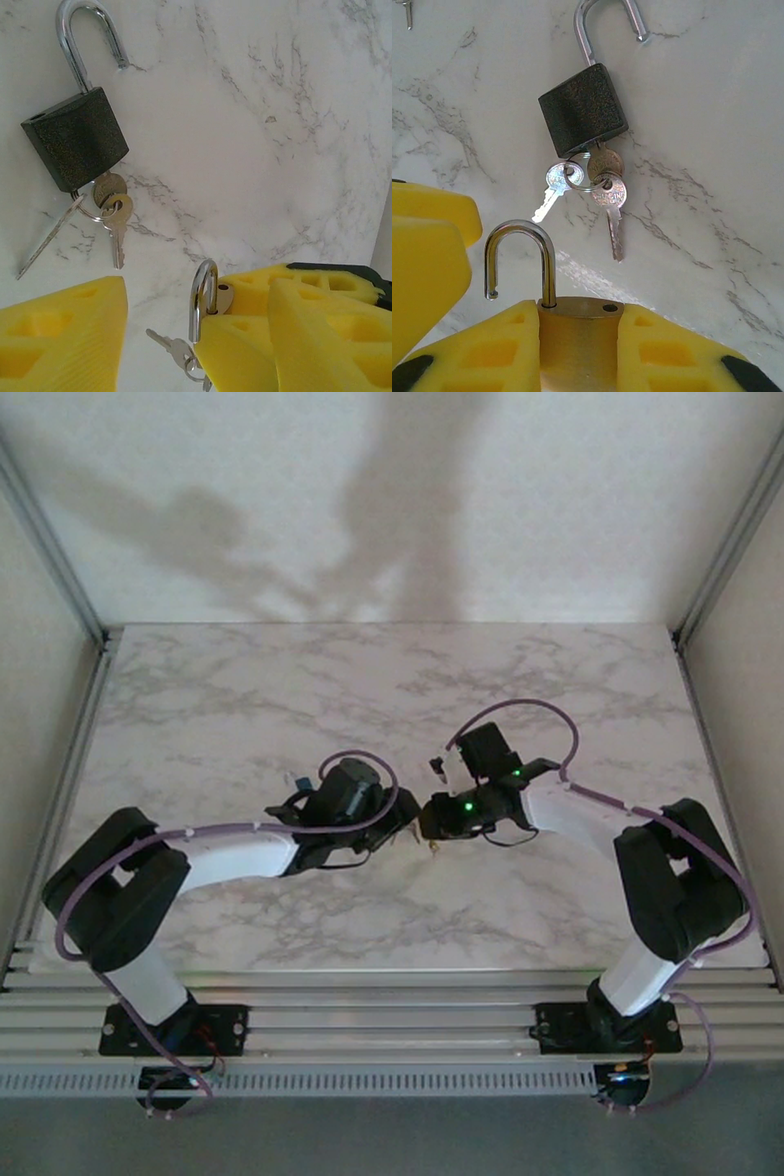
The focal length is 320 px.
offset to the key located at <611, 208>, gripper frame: Right 13 millimeters; up 12 millimeters; forward 50 millimeters.
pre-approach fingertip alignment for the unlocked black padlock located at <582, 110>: Right 1 millimeter; up 50 millimeters.
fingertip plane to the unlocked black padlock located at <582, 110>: 61 millimeters.
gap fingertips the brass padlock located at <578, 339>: 14 millimeters.
